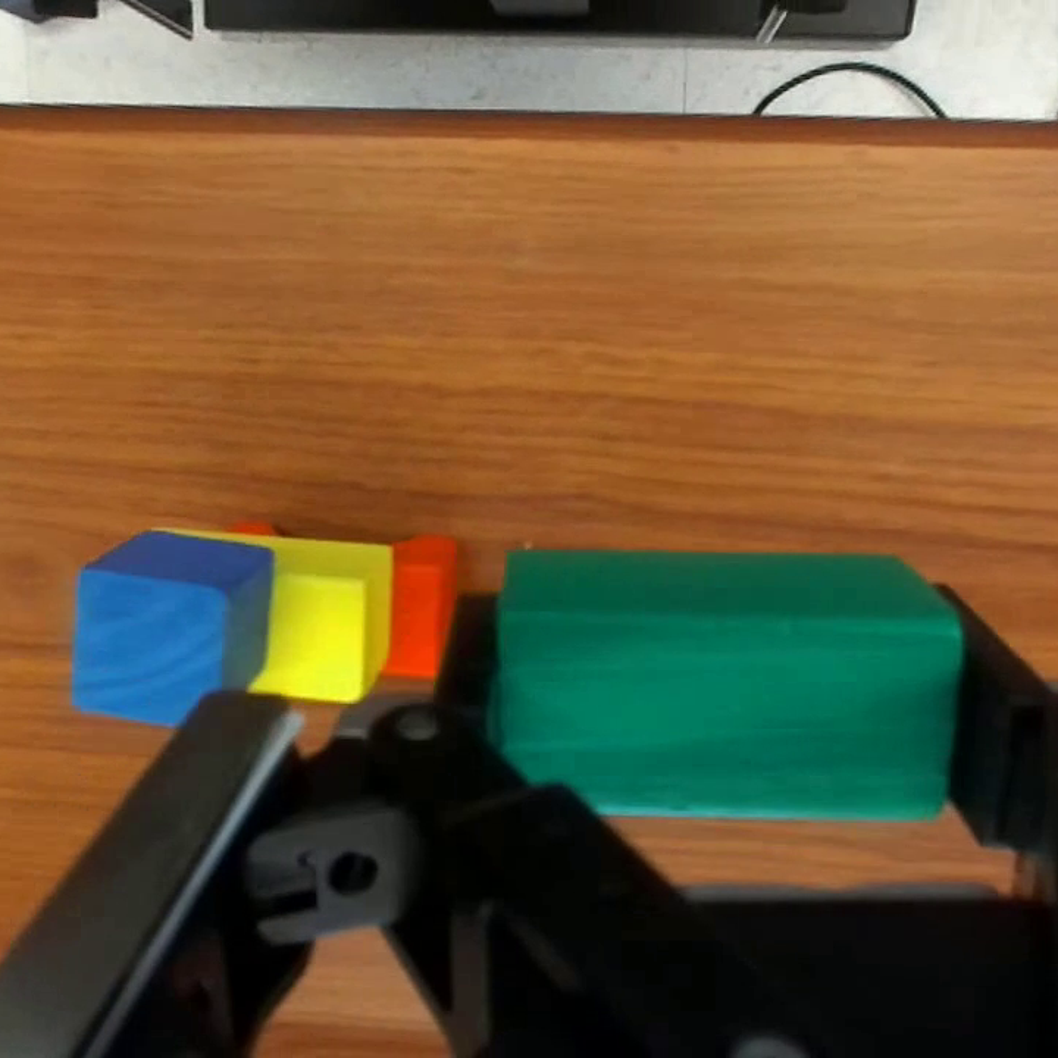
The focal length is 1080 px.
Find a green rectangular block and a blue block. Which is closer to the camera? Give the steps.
Green rectangular block: at (726, 685), depth ≈ 15.1 cm
Blue block: at (178, 589), depth ≈ 21.5 cm
Depths: 15.1 < 21.5
Closer to the camera: green rectangular block
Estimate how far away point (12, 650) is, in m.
0.322
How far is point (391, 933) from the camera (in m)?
0.120
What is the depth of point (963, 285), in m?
0.271
